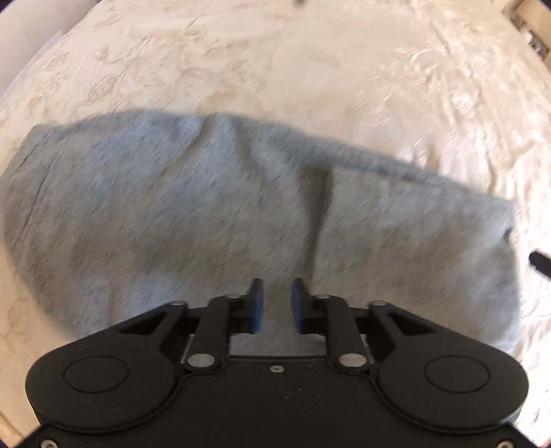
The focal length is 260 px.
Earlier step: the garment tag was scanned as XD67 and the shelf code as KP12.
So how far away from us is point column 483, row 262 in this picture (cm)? Around 20.3 cm.
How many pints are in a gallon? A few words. Eight pints
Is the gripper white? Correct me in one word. Black
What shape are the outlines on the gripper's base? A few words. Rounded ovals
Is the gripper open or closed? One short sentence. The gripper is slightly open.
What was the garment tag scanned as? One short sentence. The garment tag was scanned as XD67.
